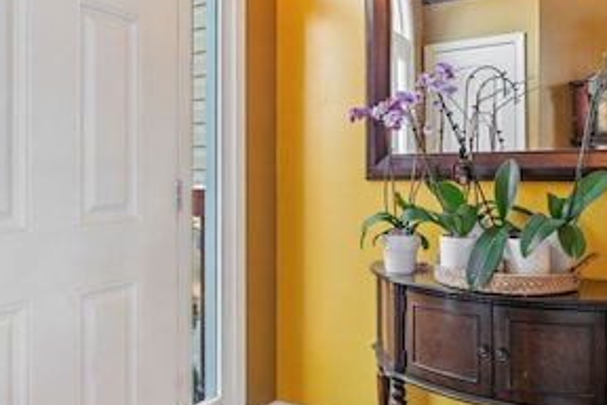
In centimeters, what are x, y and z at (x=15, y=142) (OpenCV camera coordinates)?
(-71, -15, 135)

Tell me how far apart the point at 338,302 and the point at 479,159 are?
31.5 inches

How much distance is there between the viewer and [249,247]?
86.4 inches

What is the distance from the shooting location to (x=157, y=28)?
1.71 m

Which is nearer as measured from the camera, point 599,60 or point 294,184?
point 599,60

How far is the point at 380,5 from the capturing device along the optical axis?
1.99 m

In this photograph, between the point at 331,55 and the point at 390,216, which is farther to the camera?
the point at 331,55

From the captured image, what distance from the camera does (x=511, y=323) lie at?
1.48 metres

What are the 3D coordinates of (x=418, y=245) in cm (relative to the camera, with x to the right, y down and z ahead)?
(37, 13, 176)

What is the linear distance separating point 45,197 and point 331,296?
1184mm

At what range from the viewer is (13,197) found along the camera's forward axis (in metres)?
1.36

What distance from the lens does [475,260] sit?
1463mm

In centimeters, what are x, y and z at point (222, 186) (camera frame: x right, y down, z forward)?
(-31, -7, 208)

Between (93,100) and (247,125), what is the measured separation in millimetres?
701

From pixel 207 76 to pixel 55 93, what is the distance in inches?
26.7

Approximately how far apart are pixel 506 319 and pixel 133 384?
1.12 meters

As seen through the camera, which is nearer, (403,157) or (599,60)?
(599,60)

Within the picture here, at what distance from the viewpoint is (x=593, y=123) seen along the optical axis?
1.64 metres

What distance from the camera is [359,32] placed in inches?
81.6

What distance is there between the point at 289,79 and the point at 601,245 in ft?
4.30

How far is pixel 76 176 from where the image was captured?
1515 mm
